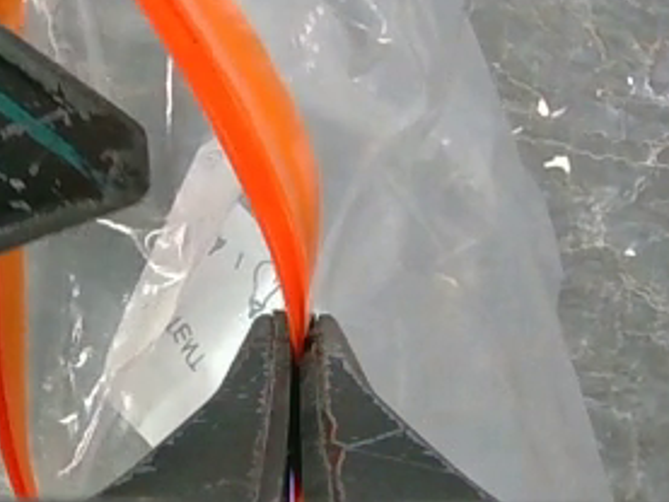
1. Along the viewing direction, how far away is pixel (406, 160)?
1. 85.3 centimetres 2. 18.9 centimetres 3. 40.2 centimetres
3.
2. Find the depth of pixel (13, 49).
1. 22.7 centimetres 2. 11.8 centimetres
2.
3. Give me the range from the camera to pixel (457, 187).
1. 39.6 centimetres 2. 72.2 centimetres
1.
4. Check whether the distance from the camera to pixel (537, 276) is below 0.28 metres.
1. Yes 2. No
2.
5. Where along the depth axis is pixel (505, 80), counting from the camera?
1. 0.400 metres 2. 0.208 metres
1.
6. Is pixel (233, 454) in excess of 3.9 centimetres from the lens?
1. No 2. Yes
2.
